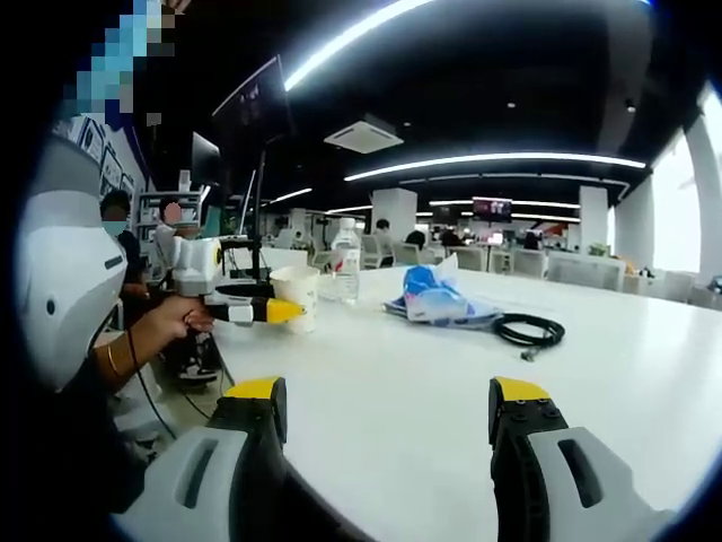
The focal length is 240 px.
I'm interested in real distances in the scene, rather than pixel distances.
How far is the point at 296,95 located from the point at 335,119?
856mm

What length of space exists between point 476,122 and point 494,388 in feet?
13.602

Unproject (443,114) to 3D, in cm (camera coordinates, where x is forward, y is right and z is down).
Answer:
(299.4, 95.7, -243.6)

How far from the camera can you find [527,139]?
3161mm

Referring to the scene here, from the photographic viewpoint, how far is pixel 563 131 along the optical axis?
256.5 centimetres

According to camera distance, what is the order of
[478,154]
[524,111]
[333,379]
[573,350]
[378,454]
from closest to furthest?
[378,454] → [333,379] → [573,350] → [524,111] → [478,154]

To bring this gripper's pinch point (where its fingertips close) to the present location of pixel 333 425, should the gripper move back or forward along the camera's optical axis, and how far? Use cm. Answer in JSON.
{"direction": "forward", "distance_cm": 3.3}

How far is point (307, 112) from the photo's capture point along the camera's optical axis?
9.533ft

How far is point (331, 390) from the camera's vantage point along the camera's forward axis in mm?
209

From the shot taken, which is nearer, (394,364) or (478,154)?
(394,364)

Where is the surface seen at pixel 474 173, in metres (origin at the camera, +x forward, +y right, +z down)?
(4.613, 2.018, -2.189)

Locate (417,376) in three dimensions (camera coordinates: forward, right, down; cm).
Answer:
(23.9, 3.9, 10.9)

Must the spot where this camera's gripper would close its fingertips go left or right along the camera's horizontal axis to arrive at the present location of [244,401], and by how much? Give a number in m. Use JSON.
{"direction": "left", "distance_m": 0.068}

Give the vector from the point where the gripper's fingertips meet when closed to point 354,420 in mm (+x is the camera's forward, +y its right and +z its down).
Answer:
(41, -33, 63)

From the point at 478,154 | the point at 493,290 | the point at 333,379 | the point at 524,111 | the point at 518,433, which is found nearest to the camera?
the point at 518,433

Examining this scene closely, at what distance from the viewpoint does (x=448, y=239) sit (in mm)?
2990

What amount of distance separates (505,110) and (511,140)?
92.6 cm

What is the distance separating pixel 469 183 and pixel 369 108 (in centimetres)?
289.3

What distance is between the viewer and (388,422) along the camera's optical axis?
0.167m

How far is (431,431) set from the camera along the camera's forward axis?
0.155m

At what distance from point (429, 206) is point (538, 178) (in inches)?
106.48

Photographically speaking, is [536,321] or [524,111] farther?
[524,111]

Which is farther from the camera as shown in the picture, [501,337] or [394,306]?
[394,306]

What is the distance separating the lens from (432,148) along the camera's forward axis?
13.506 ft

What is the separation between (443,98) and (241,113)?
2.938 meters

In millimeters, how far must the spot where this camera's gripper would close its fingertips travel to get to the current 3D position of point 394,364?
149

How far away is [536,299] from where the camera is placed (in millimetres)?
582
